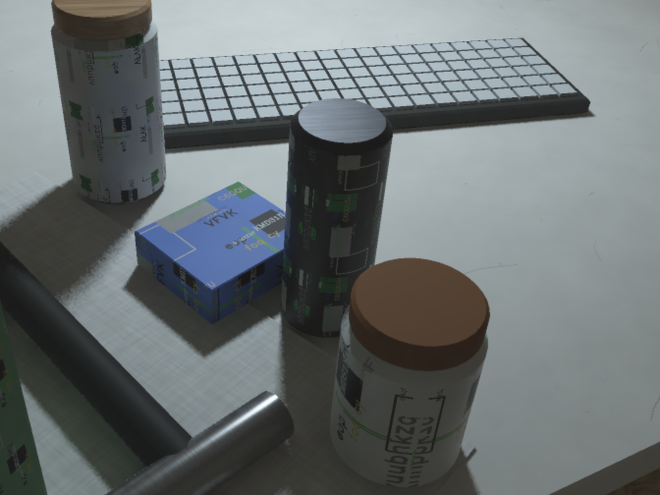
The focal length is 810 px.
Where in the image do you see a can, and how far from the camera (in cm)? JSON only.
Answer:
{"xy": [331, 208], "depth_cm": 41.6}

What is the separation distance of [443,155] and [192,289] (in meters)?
0.263

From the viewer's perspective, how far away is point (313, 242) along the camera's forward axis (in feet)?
1.417

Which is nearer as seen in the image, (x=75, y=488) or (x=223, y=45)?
(x=75, y=488)

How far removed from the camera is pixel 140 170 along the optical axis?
551 millimetres

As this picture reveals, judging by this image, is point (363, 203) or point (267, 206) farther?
point (267, 206)

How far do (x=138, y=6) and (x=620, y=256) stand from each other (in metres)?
0.359

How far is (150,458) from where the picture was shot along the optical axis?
37.8 centimetres

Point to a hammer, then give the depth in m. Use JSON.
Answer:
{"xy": [131, 403], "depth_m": 0.395}

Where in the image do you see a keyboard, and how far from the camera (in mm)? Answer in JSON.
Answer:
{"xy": [364, 75], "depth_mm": 713}

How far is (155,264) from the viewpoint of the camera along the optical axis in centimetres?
49.6

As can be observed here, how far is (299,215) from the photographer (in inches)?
16.87

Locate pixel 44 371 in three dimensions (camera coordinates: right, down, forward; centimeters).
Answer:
(-15.7, 6.8, 43.9)

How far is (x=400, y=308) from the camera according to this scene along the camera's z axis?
35.6 centimetres

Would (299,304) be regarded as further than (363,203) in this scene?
Yes

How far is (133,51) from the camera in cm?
49.7

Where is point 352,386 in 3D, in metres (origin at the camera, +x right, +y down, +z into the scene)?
(0.010, 0.063, 0.369)

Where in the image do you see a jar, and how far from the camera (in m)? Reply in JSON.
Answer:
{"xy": [110, 96], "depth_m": 0.508}

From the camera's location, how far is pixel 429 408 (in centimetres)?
35.7

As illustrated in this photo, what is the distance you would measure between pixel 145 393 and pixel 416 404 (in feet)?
0.459

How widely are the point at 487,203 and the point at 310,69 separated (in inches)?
8.47
